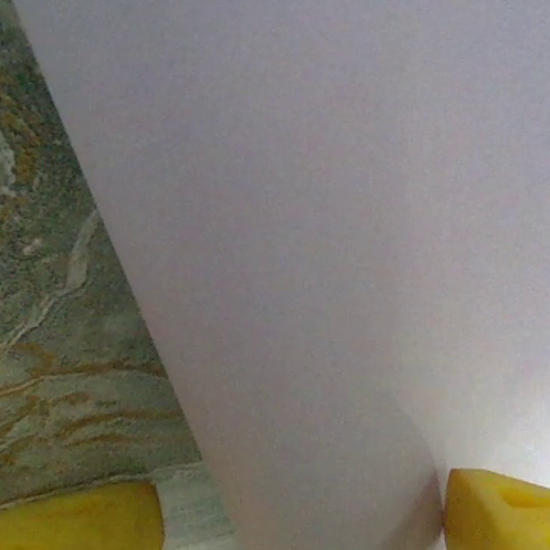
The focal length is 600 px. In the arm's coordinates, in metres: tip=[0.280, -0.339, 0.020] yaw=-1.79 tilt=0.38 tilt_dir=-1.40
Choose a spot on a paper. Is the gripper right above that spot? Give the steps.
Paper: pixel (368, 216)
Going straight down, the gripper lands at: (286, 494)
Error right in the image ≈ 0.012 m
Error up in the image ≈ 0.044 m
Image right, in the arm's axes = (cos(yaw), sin(yaw)) = (cos(-1.79), sin(-1.79)) = (-0.217, -0.976)
Image up, in the arm's axes = (-sin(yaw), cos(yaw)) = (0.976, -0.217)
Move = error right · image right + error up · image up = 0.012 · (-0.217, -0.976) + 0.044 · (0.976, -0.217) = (0.040, -0.021) m
Goal = tip + move = (0.280, -0.339) + (0.040, -0.021) = (0.320, -0.360) m
Length of the move = √(0.040² + (-0.021)²) = 0.045 m
Lined up (within 0.02 m)? 0.045 ≥ 0.02, so no
